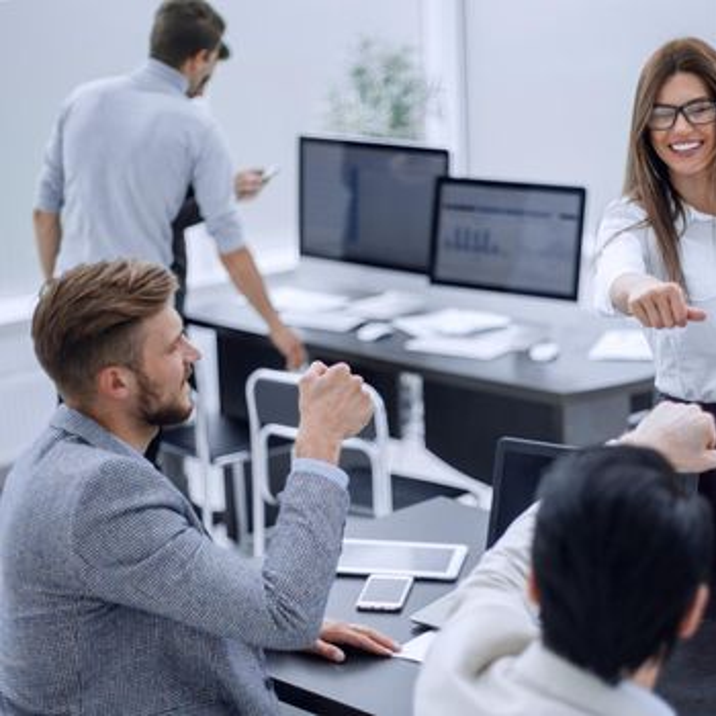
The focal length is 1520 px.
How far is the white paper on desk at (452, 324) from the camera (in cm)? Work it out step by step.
Edge pixels: (393, 323), (510, 320)
Physical size ≈ 36.9 cm
Size in pixels = sqrt((510 - 393)^2 + (323 - 320)^2) = 117 px
Depth = focal length * physical size / size in pixels = 1520 * 36.9 / 117 = 479.4 cm
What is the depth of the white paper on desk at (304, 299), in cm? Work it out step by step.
Edge pixels: (271, 298), (348, 300)
Physical size ≈ 26.2 cm
Size in pixels = sqrt((348 - 271)^2 + (300 - 298)^2) = 77 px
Depth = focal length * physical size / size in pixels = 1520 * 26.2 / 77 = 517.2 cm
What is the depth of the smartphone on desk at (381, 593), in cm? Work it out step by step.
Edge pixels: (359, 593), (409, 593)
Physical size ≈ 8.0 cm
Size in pixels = 409 - 359 = 50 px
Depth = focal length * physical size / size in pixels = 1520 * 8.0 / 50 = 243.2 cm
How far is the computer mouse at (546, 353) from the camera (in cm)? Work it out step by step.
Edge pixels: (528, 354), (560, 350)
Physical size ≈ 9.2 cm
Size in pixels = sqrt((560 - 528)^2 + (354 - 350)^2) = 32 px
Depth = focal length * physical size / size in pixels = 1520 * 9.2 / 32 = 437.0 cm
